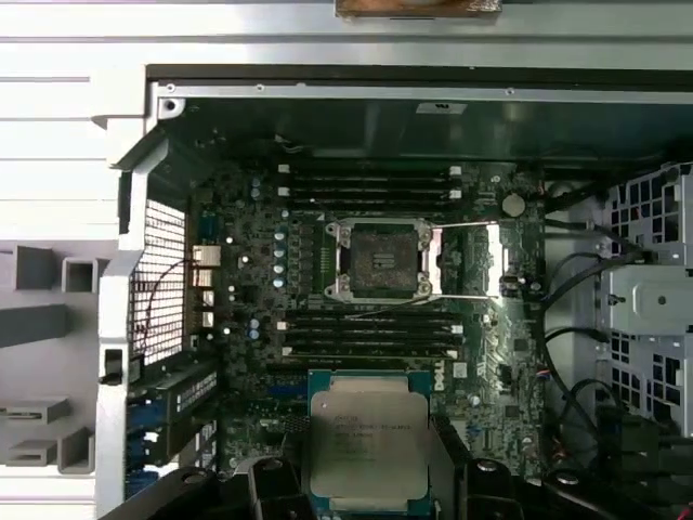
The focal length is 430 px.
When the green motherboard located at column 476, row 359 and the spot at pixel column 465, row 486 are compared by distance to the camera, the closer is the spot at pixel column 465, row 486.
